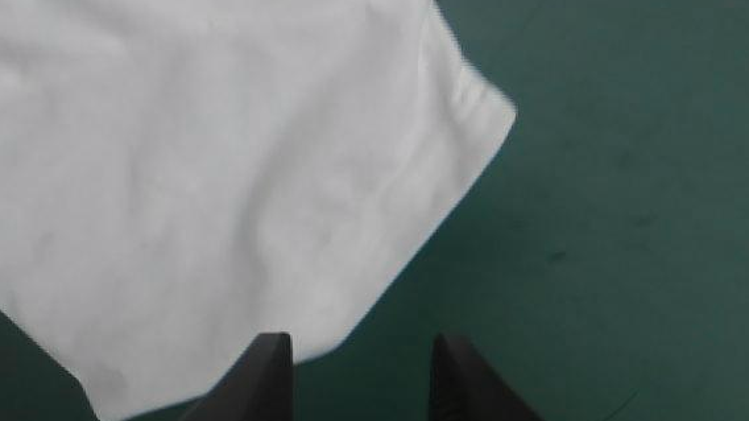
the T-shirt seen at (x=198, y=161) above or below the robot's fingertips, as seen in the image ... above
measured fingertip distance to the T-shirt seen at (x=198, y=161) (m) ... 0.145
